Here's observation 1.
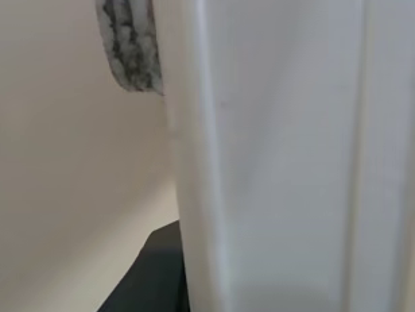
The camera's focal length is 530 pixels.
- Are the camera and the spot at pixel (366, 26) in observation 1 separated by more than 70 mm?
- no
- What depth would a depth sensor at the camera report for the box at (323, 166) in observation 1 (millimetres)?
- about 56 mm
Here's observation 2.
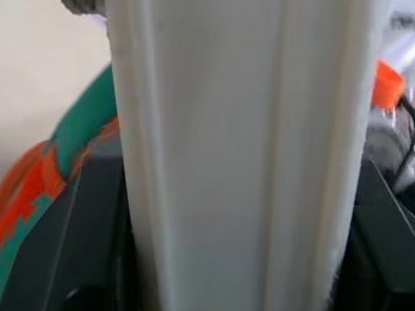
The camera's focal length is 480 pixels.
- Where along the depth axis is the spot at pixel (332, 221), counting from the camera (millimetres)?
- about 62 mm
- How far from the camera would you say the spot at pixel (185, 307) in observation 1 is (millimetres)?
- about 65 mm
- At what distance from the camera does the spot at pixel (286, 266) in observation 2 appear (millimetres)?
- about 65 mm
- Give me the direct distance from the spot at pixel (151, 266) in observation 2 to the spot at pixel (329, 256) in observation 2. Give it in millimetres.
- about 23 mm
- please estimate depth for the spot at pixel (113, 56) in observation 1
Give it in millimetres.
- about 65 mm
